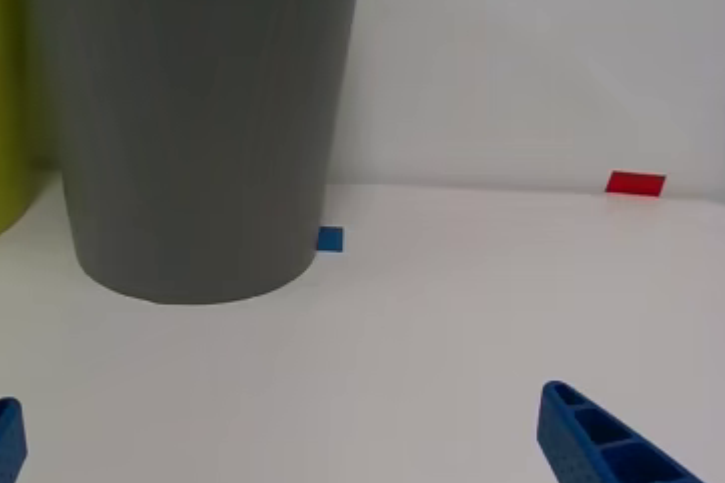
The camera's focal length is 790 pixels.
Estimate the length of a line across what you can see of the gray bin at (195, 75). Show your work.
Real span ≈ 16.1 cm
Opposite edges: (51, 88), (339, 88)
Span in pixels = 339 − 51 = 288 px
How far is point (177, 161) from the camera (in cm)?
41.4
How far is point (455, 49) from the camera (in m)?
0.599
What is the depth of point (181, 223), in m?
0.431
